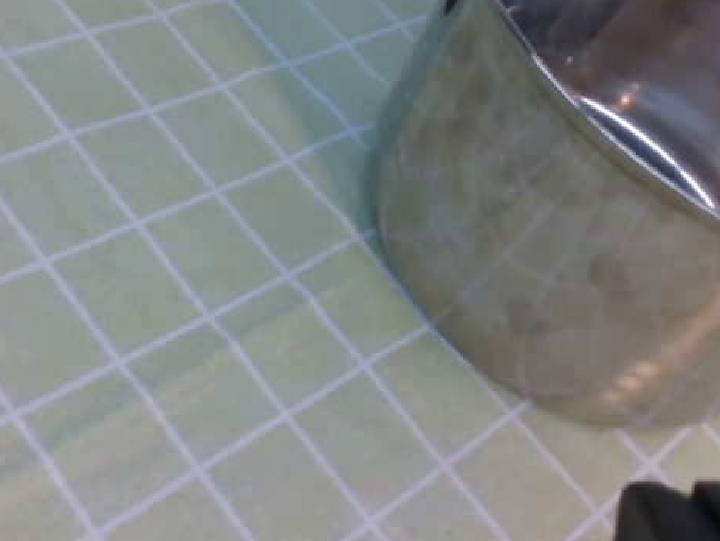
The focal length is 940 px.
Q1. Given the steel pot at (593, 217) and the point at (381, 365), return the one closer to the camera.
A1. That's the steel pot at (593, 217).

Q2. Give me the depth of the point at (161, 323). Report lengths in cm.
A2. Somewhere near 34.5 cm.

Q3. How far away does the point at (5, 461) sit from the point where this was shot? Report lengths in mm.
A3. Its depth is about 295 mm.

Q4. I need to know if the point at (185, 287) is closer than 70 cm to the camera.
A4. Yep.

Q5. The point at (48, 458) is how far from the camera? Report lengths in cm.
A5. Roughly 30.1 cm from the viewpoint.

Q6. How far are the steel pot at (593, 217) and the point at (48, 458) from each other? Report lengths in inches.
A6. Roughly 7.6 in in a straight line.

